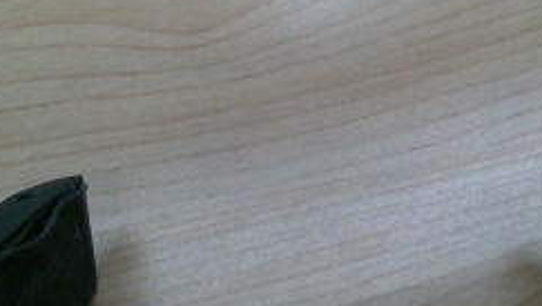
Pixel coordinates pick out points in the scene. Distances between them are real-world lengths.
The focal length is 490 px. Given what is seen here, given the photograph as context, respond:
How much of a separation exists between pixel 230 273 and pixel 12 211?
0.045 meters

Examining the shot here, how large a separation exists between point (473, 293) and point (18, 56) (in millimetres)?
124

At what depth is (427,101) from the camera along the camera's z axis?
0.389 ft

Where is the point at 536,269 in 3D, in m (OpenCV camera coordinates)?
(0.056, 0.024, 0.099)

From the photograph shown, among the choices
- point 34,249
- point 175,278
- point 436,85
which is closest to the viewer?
point 34,249

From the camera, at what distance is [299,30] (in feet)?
0.425

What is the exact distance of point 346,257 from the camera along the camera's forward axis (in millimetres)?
101

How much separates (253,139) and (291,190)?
0.016m

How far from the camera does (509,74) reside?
122 mm

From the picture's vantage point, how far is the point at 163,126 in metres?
0.117

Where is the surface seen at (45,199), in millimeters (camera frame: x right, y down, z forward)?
(-35, 7, 75)

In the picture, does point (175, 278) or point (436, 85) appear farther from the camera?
point (436, 85)

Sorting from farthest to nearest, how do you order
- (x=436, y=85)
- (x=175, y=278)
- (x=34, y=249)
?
(x=436, y=85) > (x=175, y=278) > (x=34, y=249)

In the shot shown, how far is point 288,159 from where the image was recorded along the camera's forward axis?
0.112 metres

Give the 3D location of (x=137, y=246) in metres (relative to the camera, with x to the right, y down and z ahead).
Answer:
(-0.029, 0.020, 0.104)

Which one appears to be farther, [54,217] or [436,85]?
[436,85]

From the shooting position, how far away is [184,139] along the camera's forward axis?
4.55 inches

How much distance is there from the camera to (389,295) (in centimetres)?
9.7

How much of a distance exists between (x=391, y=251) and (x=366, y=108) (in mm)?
36

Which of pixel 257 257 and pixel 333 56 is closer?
pixel 257 257

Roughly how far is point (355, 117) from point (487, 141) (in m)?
0.031

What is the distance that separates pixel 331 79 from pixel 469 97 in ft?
0.112

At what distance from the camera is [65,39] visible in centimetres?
13.0
